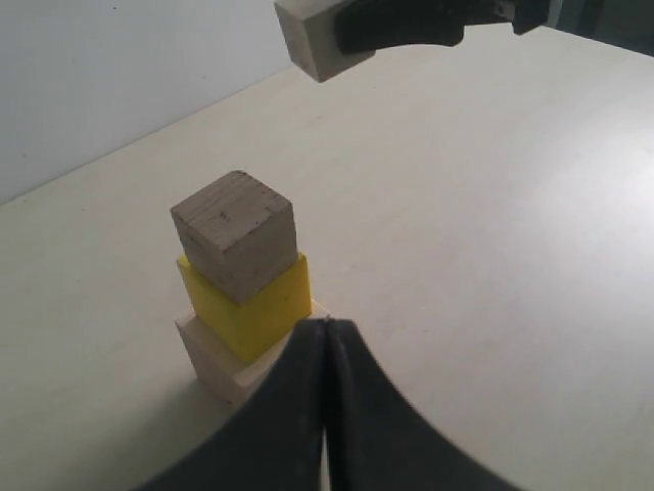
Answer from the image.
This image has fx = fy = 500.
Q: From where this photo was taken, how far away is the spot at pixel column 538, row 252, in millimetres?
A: 505
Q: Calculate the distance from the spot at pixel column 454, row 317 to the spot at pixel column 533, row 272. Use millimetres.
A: 98
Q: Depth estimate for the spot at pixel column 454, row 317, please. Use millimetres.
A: 452
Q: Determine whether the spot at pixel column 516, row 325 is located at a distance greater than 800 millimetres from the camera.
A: No.
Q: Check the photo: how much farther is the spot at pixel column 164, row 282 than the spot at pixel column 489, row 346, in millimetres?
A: 73
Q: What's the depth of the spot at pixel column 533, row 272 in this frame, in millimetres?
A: 485
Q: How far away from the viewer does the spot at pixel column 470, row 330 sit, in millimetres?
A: 441
